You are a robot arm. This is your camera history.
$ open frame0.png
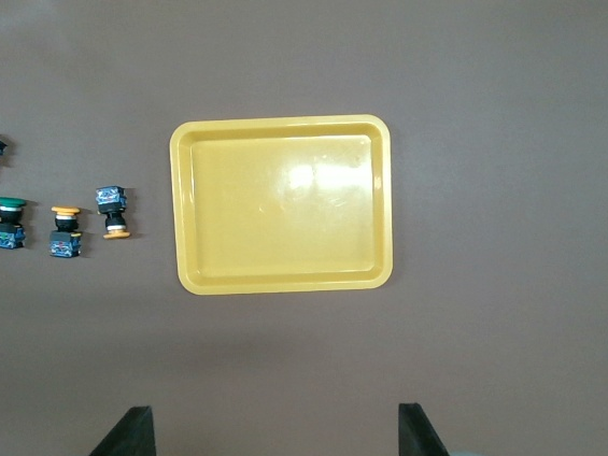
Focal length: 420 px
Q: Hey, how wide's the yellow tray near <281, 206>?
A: Approximately 33.4 cm.
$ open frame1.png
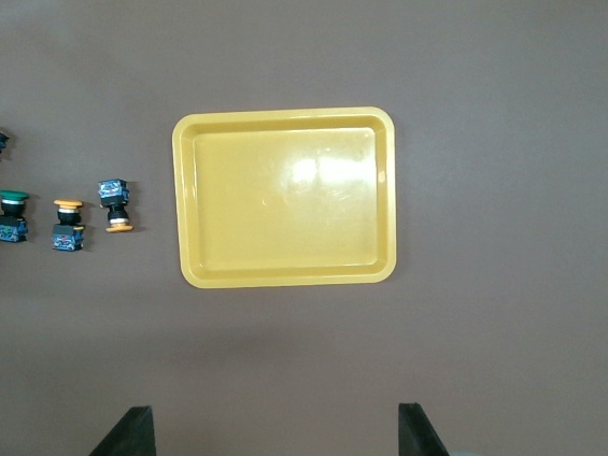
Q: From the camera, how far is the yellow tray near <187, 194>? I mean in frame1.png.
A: It's 64.4 cm away.
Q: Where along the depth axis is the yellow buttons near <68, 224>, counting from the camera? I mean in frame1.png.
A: The yellow buttons near <68, 224> sits about 64.8 cm away.
